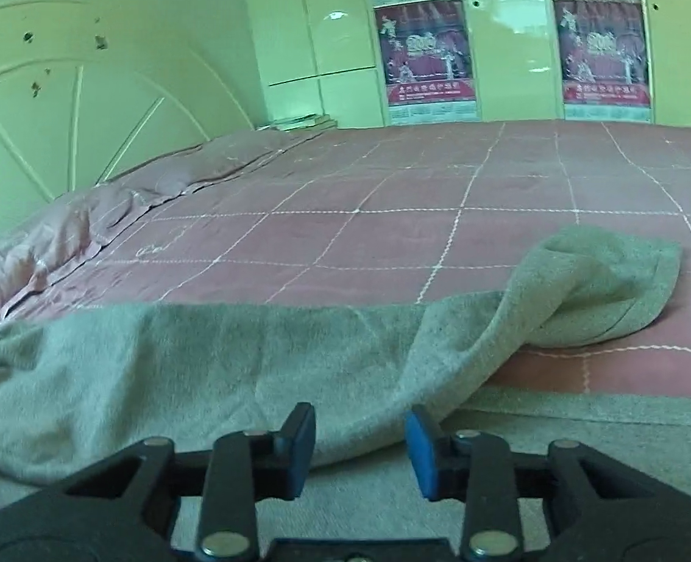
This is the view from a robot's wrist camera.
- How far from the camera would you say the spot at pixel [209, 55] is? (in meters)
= 1.599
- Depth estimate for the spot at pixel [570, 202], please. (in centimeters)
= 53.6
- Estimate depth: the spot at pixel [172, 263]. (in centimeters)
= 59.8
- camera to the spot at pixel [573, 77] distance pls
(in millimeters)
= 1515
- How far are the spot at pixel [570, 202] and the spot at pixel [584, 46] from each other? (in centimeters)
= 137.9
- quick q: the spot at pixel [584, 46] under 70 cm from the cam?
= no
